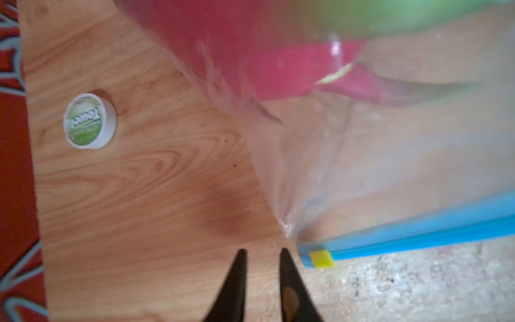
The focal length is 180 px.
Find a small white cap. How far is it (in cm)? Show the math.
Pixel: (90, 114)
Edges: (89, 148), (90, 93)
Size in the image = sqrt((90 - 89)^2 + (148 - 93)^2) = 55 px
True size: about 4.6 cm
Depth = focal length * true size / size in the image = 180 * 4.6 / 55 = 15.1 cm
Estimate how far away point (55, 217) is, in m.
0.171
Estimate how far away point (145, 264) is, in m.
0.149
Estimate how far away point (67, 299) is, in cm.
16.3
